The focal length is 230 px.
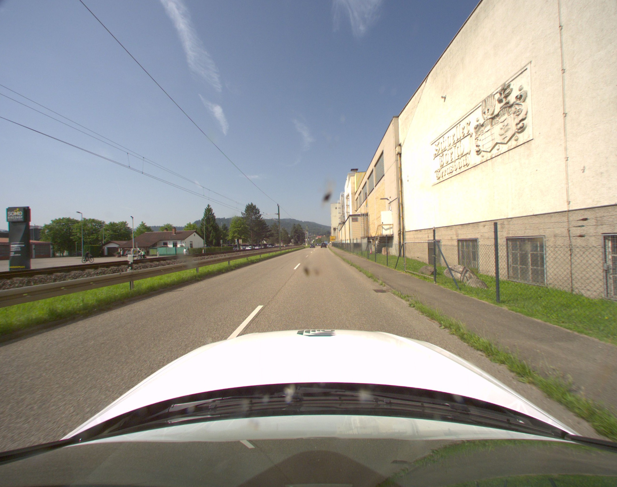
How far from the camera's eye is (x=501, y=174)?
29.1 feet

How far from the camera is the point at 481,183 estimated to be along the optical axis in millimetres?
9935

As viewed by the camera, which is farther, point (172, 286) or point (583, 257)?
point (172, 286)

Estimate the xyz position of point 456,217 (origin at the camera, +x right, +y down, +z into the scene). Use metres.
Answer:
(7.22, -1.21, 11.57)

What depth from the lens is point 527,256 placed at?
7985mm

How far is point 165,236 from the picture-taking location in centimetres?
5628

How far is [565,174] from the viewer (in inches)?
265

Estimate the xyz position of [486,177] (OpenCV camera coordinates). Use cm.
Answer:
(725, -266, 961)

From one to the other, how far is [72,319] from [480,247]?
529 inches

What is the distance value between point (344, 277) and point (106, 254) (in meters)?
67.1

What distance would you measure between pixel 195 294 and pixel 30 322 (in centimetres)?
339

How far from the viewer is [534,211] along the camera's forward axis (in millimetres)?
7674

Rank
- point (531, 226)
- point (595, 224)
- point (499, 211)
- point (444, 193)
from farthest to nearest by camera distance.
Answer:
point (444, 193), point (499, 211), point (531, 226), point (595, 224)

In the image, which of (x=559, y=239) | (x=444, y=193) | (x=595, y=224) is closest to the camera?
(x=595, y=224)

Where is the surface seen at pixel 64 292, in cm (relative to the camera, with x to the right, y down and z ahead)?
(-568, 114, 527)

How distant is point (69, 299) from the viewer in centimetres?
639

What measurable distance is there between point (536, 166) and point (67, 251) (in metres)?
112

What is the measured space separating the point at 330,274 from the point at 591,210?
28.8 ft

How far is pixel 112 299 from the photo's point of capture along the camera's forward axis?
6012mm

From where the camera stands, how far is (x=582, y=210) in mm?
6305

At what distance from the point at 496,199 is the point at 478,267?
2982 millimetres

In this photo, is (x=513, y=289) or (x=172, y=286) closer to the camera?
(x=513, y=289)

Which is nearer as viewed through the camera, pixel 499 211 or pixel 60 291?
pixel 60 291
